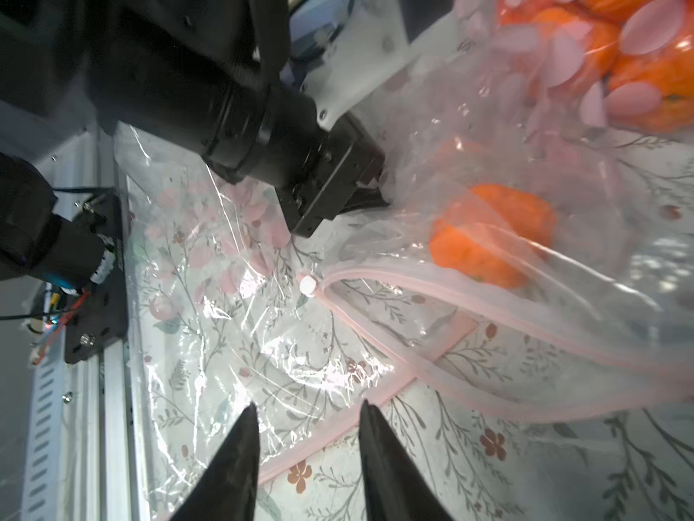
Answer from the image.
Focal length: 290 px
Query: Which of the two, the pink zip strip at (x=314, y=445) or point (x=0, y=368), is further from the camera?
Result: point (x=0, y=368)
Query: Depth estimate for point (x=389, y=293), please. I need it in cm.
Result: 23.3
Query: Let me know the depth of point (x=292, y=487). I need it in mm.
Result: 194
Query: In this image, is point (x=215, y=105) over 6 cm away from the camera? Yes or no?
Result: Yes
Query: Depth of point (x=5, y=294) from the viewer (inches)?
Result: 13.1
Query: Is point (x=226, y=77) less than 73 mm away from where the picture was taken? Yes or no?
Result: No
